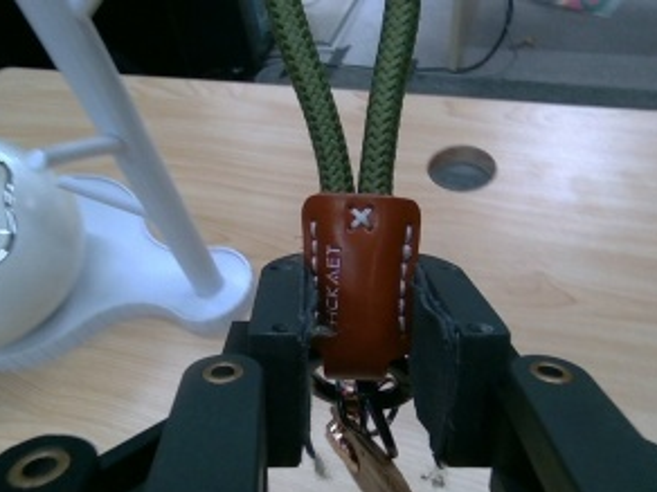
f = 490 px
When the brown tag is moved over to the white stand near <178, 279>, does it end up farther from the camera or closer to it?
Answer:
farther
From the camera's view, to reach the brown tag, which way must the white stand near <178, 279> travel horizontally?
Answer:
right
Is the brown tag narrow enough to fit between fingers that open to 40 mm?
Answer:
yep
